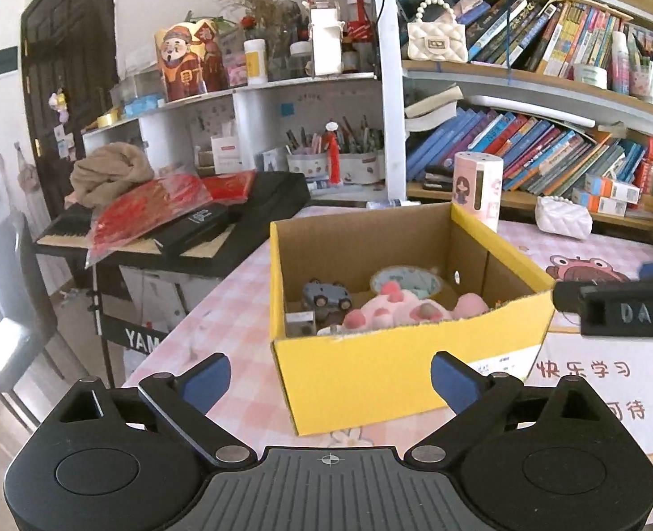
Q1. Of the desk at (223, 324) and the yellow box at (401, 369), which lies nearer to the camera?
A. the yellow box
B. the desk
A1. A. the yellow box

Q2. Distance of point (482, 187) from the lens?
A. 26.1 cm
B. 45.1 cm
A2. B. 45.1 cm

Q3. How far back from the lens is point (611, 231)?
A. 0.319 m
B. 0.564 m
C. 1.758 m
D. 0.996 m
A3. B. 0.564 m

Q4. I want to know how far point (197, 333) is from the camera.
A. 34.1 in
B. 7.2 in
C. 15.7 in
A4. C. 15.7 in

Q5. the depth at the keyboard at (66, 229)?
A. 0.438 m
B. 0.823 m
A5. B. 0.823 m

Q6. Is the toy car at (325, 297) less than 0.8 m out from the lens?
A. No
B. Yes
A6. B. Yes

